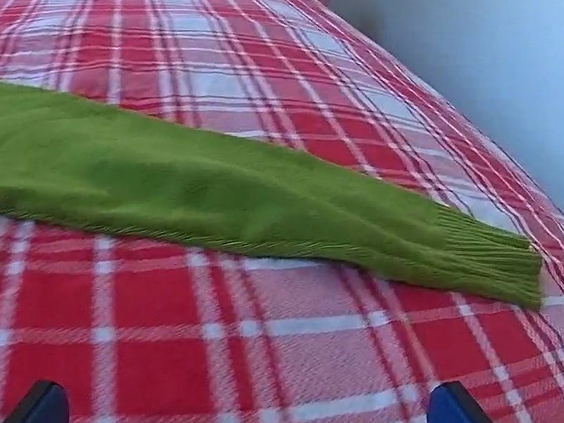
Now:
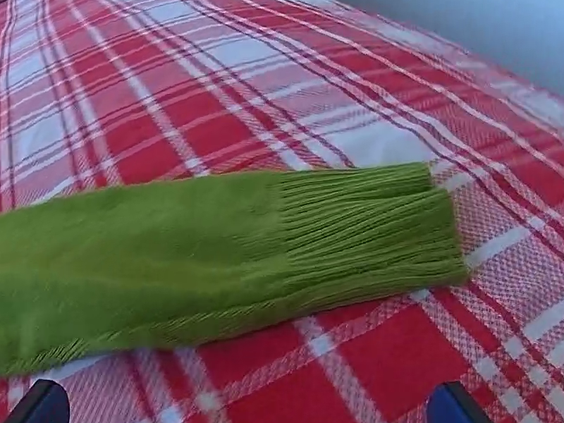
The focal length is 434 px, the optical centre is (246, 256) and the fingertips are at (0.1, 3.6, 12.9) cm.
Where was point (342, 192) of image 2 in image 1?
[477, 230]
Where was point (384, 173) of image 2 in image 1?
[499, 231]
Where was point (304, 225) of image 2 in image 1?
[455, 238]
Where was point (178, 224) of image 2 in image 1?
[369, 202]
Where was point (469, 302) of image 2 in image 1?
[538, 322]
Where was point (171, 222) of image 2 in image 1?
[364, 198]
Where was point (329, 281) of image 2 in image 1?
[475, 275]
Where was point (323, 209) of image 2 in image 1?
[466, 234]
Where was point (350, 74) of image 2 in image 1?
[467, 160]
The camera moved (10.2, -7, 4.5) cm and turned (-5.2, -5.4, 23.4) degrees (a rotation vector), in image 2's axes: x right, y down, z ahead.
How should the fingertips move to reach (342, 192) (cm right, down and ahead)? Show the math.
In image 1: (477, 230)
Lens distortion: too large to triangulate
Estimated depth ≈ 18.0 cm
Right of the camera = (x − centre x) × depth / focal length = (342 − 246) × 18.0 / 434 = 4.0 cm
Down from the camera = (y − centre y) × depth / focal length = (192 − 256) × 18.0 / 434 = -2.7 cm
From the fingertips = (right, down, depth) − fingertips = (4.0, -2.7, 18.0) − (0.1, 3.6, 12.9) = (3.9, -6.3, 5.1) cm
Would the fingertips close on that exact spot? no
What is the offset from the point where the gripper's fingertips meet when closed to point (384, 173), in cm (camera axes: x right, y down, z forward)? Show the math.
In image 1: (499, 231)
Lens distortion: too large to triangulate
Estimated depth ≈ 18.5 cm
Right of the camera ≈ 6.2 cm
Down from the camera ≈ -3.7 cm
From the fingertips = (right, down, depth) − fingertips = (6.2, -3.7, 18.5) − (0.1, 3.6, 12.9) = (6.1, -7.3, 5.6) cm
Would the fingertips close on that exact spot? no
